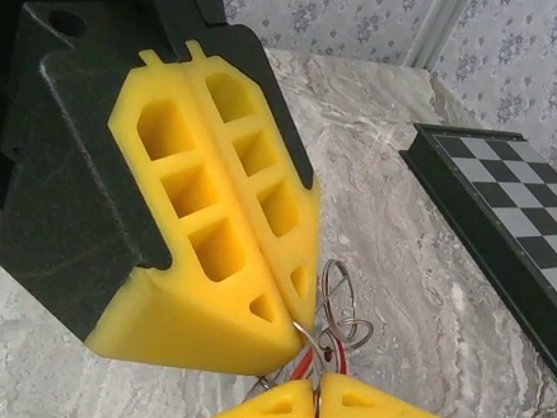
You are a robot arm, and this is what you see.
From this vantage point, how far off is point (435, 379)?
Approx. 36.2 cm.

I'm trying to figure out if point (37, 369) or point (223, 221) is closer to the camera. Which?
Point (223, 221).

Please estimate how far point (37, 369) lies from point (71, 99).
Approx. 26.0 cm.

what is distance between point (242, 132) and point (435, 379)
Approx. 32.2 cm.

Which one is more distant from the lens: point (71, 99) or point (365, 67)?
Point (365, 67).

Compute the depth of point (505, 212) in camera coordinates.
Approx. 48.4 cm.

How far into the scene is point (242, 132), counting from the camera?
Approx. 10.2 cm.

